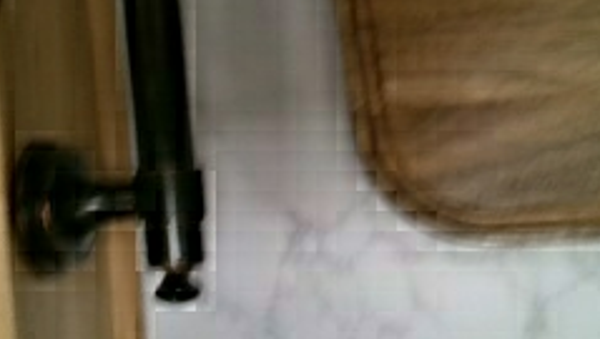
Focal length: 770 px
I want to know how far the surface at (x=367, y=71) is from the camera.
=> ~34.3 cm
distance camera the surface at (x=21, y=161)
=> ~26.8 cm
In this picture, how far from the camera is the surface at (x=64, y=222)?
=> ~27.0 cm
